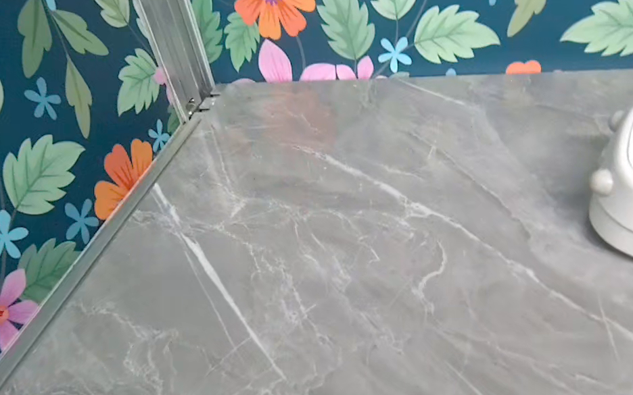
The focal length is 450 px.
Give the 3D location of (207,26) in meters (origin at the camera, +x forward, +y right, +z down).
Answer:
(0.503, -0.110, -0.162)

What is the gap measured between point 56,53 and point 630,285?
0.429 metres

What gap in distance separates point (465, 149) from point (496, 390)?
18.6 centimetres

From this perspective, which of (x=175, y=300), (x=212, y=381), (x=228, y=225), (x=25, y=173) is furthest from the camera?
(x=25, y=173)

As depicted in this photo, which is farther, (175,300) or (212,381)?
(175,300)

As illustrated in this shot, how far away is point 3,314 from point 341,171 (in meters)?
0.258

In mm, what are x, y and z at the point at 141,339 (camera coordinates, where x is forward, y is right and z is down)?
(249, -95, 74)

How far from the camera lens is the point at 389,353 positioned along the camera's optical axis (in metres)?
0.213

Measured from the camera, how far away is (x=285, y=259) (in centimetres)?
27.6

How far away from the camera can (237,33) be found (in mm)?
498

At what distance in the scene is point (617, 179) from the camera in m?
0.212

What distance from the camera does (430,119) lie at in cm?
37.2

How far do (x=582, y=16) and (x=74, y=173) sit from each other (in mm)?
458

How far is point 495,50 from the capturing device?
440mm

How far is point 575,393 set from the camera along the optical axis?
180 mm

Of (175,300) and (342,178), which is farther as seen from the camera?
(342,178)

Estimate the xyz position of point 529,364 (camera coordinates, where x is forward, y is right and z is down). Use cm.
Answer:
(19.4, 9.8, 7.2)

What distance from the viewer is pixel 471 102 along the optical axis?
384mm

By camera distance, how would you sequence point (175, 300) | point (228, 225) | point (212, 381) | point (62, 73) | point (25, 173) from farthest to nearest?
point (62, 73) > point (25, 173) > point (228, 225) > point (175, 300) > point (212, 381)

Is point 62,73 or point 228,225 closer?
point 228,225

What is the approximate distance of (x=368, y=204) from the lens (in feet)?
0.995

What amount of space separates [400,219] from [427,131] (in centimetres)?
10.1

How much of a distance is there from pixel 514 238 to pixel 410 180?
0.276 ft
